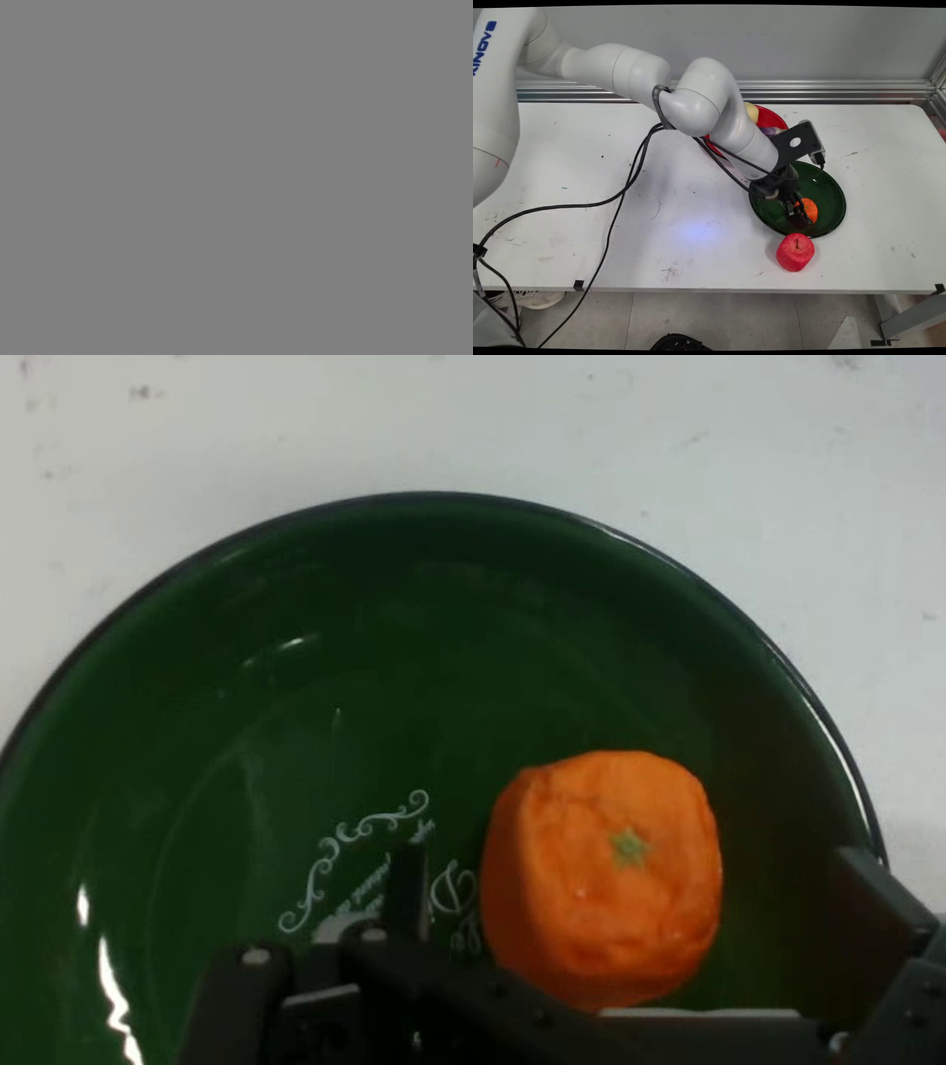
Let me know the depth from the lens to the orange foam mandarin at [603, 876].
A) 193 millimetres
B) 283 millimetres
A
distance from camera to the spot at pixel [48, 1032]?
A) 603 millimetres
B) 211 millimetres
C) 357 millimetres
B
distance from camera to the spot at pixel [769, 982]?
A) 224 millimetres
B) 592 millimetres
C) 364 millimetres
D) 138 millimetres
A
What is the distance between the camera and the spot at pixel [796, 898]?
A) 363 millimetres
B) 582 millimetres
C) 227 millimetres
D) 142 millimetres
C
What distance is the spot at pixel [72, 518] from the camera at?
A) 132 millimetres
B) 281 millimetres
B
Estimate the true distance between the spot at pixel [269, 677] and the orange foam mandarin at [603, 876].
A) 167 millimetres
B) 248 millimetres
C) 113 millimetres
C
